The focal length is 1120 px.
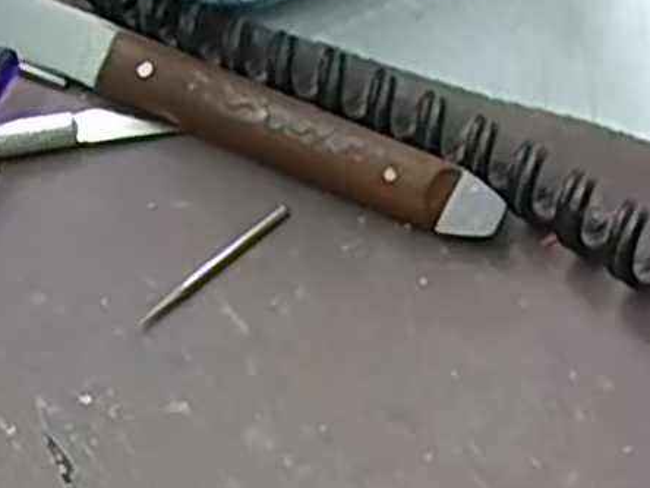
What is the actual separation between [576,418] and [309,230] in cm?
7.2

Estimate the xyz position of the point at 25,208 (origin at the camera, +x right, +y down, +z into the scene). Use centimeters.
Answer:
(-7.0, -0.8, 26.0)

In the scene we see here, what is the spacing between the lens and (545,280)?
247 mm

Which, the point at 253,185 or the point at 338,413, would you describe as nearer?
the point at 338,413

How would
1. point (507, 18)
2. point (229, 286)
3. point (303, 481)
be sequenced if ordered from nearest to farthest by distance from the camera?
point (303, 481), point (229, 286), point (507, 18)

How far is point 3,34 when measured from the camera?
0.930ft

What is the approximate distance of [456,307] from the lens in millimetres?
244

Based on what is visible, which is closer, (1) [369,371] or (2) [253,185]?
(1) [369,371]

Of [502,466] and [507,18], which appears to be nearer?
[502,466]

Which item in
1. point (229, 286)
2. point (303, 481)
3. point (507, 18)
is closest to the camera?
point (303, 481)

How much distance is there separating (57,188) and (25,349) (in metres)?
0.043

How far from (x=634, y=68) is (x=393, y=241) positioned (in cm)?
8.2

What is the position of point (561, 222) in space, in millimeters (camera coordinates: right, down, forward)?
(51, -5, 244)

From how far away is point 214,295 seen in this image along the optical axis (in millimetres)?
247

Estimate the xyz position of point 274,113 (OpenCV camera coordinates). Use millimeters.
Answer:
(-12, -30, 257)

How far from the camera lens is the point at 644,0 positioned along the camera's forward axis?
29.8 cm

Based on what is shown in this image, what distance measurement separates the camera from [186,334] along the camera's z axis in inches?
9.50

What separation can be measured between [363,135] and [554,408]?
0.243ft

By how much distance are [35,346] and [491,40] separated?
138 mm

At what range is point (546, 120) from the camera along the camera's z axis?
10.27 inches

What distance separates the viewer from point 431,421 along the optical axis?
229 mm

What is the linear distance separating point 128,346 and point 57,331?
0.016 metres

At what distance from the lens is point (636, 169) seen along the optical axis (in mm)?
255
